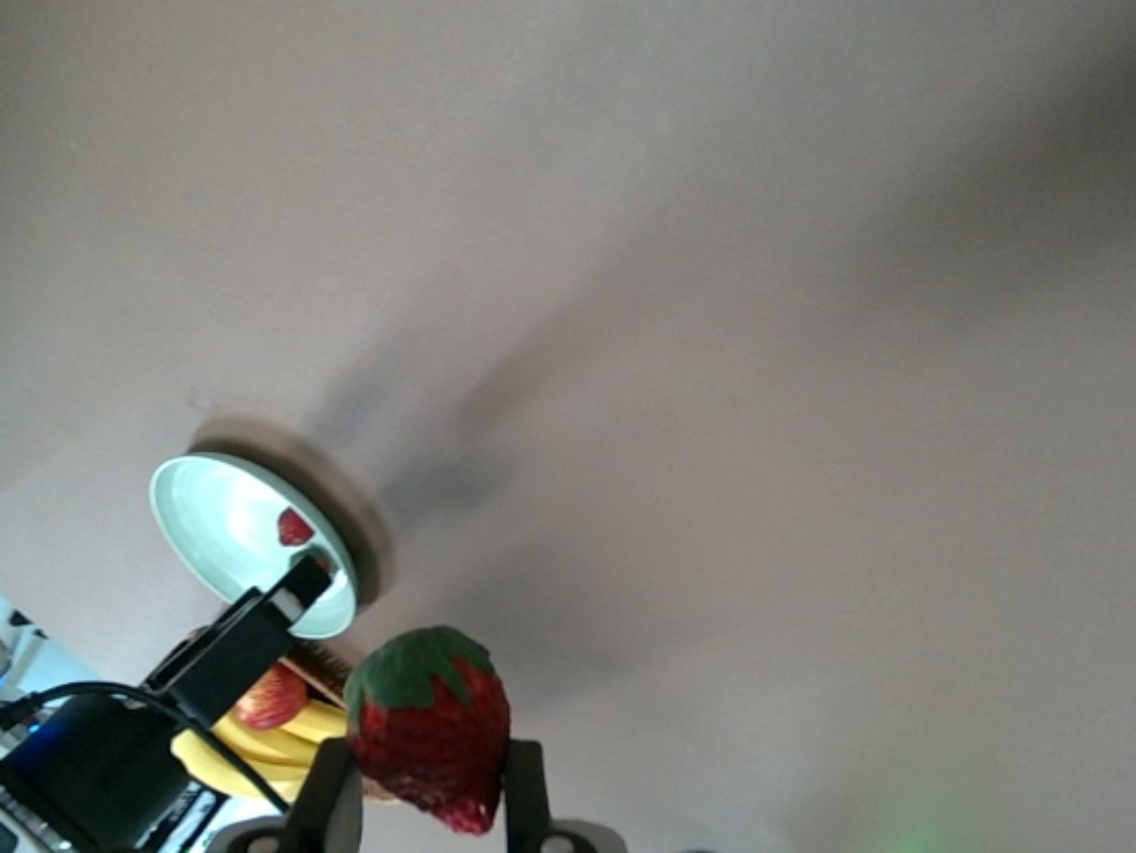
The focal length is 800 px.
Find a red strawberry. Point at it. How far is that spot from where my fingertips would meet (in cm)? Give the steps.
Where the fingertips would meet: at (435, 786), depth ≈ 16.4 cm
Red strawberry: at (426, 724), depth ≈ 14.0 cm
Ahead = object depth − fingertip depth = 14.0 − 16.4 = -2.4 cm
Right of the fingertips ≈ 0.0 cm
Down from the fingertips ≈ -1.9 cm
Distance = √(ahead² + right² + down²) = √((-2.4)² + 0.0² + (-1.9)²) = 3.1 cm
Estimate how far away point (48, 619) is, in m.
1.051
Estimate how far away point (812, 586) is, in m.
0.445
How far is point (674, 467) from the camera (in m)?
0.434
